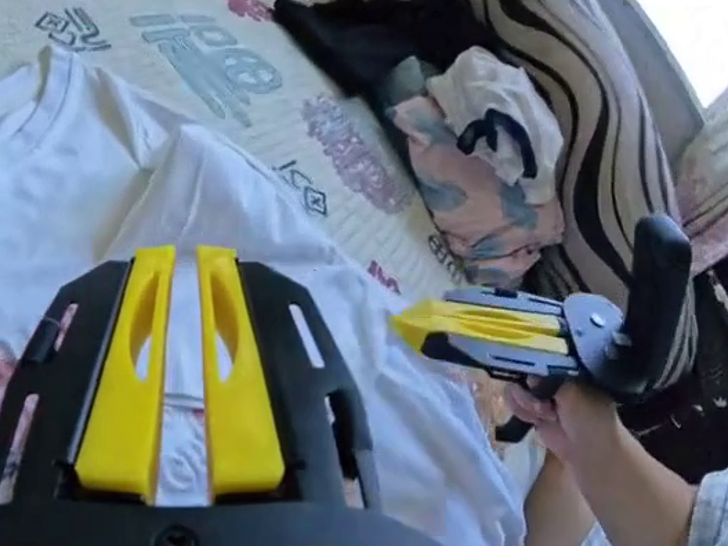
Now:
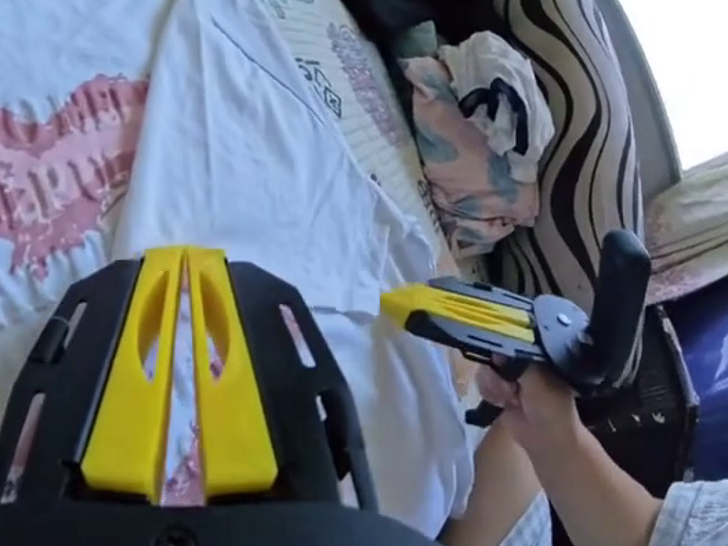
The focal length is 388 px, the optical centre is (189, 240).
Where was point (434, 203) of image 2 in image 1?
[451, 253]
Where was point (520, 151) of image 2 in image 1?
[530, 175]
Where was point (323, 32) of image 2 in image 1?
[298, 117]
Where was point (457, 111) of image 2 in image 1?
[457, 150]
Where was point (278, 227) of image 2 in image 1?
hidden
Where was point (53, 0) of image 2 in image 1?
[6, 224]
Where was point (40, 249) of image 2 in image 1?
hidden
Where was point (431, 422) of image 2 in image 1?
[463, 495]
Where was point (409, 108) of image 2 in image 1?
[407, 159]
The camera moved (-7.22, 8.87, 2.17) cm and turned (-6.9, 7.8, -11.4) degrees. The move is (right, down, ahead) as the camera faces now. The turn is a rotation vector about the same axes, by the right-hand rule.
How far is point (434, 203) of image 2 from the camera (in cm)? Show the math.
In image 1: (451, 253)
Lens distortion: too large to triangulate
Depth ~ 56.6 cm
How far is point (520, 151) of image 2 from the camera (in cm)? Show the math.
In image 1: (530, 175)
Lens distortion: too large to triangulate
Depth ~ 49.4 cm
